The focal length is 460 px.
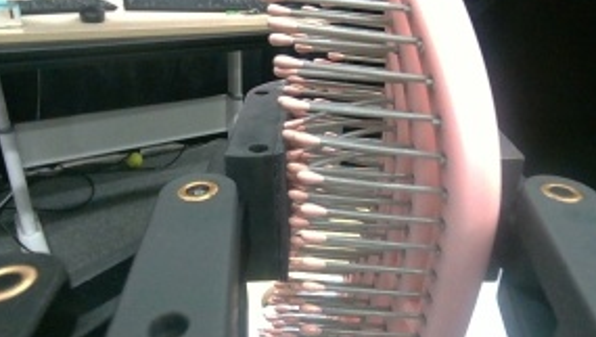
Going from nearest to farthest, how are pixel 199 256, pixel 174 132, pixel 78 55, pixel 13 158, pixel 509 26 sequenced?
pixel 199 256, pixel 78 55, pixel 509 26, pixel 13 158, pixel 174 132

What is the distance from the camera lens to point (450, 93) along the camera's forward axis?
76mm

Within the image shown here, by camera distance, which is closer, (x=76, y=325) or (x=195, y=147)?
(x=76, y=325)

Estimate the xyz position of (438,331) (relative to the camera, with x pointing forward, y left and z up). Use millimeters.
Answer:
(86, -27, -31)

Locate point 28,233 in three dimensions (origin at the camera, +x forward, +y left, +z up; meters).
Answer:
(1.501, 0.849, -0.204)

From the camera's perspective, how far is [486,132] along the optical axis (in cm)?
7.4

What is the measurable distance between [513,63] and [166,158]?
1.533 meters

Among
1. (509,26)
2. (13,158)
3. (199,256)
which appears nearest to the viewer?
(199,256)

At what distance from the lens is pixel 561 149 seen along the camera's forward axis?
1.088 m

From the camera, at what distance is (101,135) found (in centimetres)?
160.3

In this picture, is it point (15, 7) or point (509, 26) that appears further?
point (509, 26)

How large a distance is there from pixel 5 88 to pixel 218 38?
0.820 metres

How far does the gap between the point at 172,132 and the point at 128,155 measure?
0.388m

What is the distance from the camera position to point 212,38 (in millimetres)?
1079

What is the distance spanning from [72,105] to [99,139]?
17.9cm

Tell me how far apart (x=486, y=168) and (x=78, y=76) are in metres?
1.772

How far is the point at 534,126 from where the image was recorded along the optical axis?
3.748 feet

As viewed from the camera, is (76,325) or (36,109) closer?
(76,325)

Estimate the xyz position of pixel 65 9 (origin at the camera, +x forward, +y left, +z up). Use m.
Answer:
(1.173, 0.584, 0.402)

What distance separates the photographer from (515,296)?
3.17 inches

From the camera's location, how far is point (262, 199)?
8.7cm

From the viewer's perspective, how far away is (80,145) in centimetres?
157.8

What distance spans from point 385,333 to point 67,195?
1.934 meters
